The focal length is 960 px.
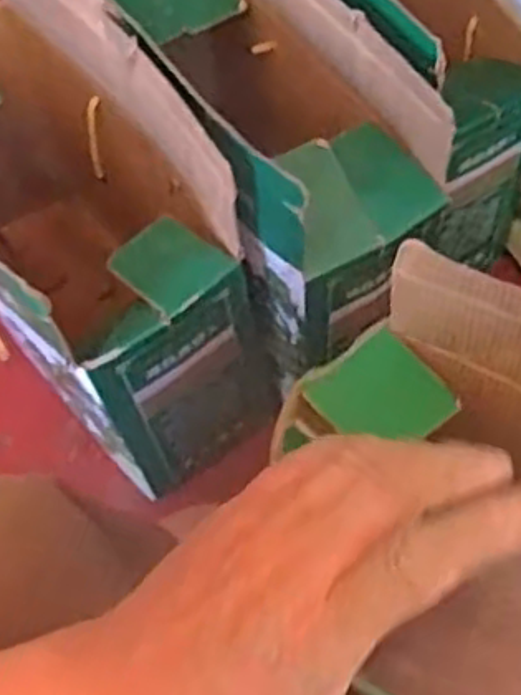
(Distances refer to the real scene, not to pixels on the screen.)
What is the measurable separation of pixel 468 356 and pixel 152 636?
0.950ft

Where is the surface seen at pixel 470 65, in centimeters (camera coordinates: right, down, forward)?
(19.0, -25.5, 84.7)

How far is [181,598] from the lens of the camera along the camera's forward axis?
29.5 cm

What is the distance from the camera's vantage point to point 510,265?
957 mm

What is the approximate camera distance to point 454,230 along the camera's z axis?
852 millimetres

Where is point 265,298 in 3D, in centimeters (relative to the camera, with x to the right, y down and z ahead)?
(0.5, -3.9, 76.5)

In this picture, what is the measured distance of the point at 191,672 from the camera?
10.96 inches

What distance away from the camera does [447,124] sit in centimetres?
64.9

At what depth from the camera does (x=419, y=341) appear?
543 mm

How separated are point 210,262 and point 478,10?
35.4cm

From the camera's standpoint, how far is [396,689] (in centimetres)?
29.9

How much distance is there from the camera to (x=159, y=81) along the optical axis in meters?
0.662

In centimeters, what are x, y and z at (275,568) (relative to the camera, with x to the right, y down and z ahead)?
(0.5, 6.5, 28.7)

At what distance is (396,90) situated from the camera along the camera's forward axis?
682 mm
